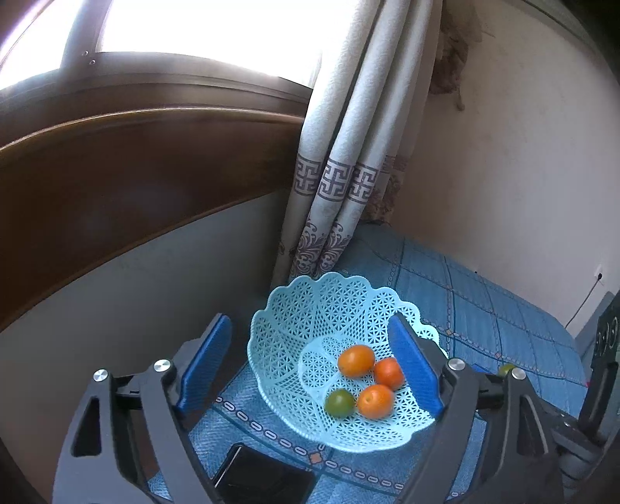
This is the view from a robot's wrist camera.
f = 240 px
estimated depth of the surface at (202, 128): 181 mm
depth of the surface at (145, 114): 127 mm
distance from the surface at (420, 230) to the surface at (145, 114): 1231 mm
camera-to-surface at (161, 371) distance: 64 mm
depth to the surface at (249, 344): 190 mm
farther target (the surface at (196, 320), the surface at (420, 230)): The surface at (420, 230)
